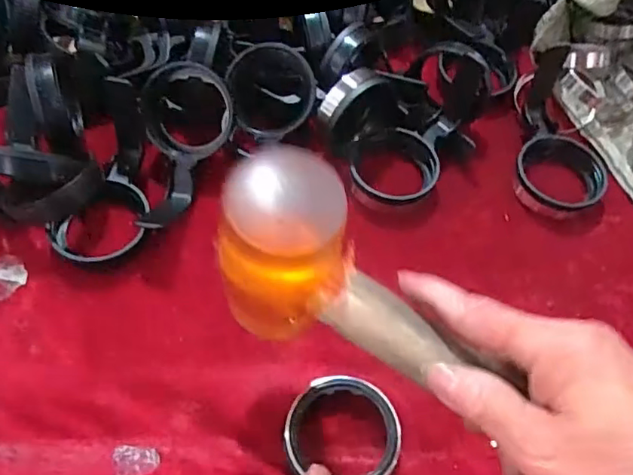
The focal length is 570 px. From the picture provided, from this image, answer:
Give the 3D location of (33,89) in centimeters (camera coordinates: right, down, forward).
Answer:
(-19.8, -10.4, 39.9)

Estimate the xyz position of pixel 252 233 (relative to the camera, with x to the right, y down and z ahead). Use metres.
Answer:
(-0.026, -0.002, 0.231)

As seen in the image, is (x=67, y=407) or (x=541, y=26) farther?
(x=541, y=26)

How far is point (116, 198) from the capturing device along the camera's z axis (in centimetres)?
43.5

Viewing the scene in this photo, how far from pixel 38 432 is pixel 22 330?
72 mm

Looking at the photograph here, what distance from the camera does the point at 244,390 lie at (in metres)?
0.371

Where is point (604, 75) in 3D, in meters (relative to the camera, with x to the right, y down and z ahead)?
(0.272, -0.153, 0.538)

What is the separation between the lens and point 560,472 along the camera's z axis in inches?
7.87

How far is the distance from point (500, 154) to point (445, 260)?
0.114 m

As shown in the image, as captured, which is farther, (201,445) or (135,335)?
(135,335)

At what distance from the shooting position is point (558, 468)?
0.658ft

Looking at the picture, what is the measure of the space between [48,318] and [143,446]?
0.386 ft

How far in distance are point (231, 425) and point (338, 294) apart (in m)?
0.155

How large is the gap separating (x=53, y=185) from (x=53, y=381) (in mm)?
137

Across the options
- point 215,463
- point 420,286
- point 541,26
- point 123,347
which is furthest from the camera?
point 541,26

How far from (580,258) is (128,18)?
41.9 cm

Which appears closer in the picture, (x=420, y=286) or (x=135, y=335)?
(x=420, y=286)

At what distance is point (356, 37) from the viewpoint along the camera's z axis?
0.469m

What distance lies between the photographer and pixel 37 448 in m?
0.359

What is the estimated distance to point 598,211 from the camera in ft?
1.551

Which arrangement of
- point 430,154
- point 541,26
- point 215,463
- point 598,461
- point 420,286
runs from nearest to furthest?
point 598,461, point 420,286, point 215,463, point 430,154, point 541,26

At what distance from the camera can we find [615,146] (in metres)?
0.507

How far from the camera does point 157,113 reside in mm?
476
